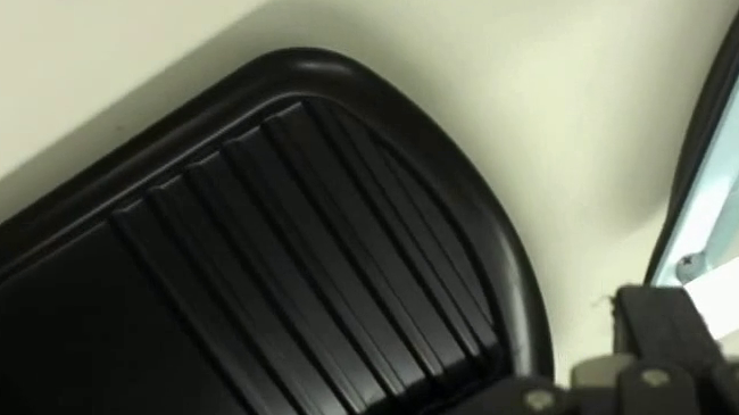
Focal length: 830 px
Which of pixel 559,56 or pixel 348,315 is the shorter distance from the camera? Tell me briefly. That would be pixel 559,56.
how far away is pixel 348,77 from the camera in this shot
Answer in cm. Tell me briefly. The camera is 25.8 cm from pixel 348,77.
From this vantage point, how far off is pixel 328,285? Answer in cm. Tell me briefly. The camera is 31.1 cm from pixel 328,285.
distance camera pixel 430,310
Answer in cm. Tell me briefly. 30.3 cm from the camera.
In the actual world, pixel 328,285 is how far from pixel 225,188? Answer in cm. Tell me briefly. It comes to 5.0 cm.
